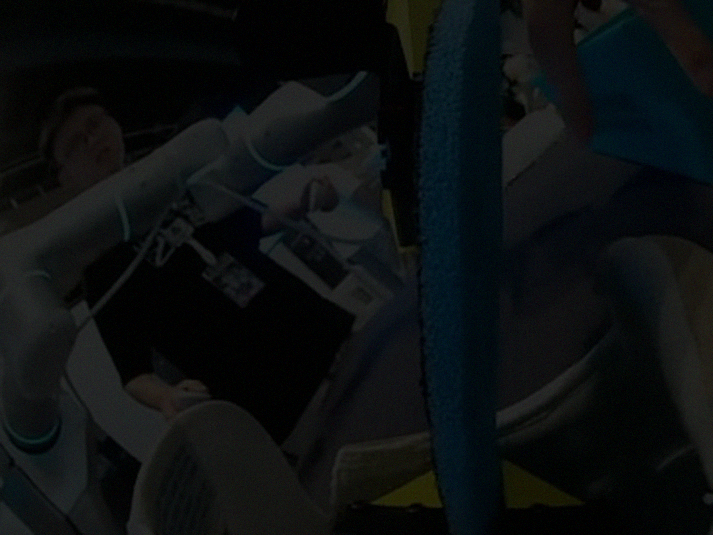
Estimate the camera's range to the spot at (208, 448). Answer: The depth is 9.9 cm.
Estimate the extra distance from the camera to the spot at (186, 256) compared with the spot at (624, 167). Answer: It's 48.8 cm deeper.
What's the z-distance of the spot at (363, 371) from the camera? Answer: 67.0 cm, roughly.
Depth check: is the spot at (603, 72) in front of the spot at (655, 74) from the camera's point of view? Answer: No.
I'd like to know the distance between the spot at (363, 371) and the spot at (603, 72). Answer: Best guess: 56.0 cm.
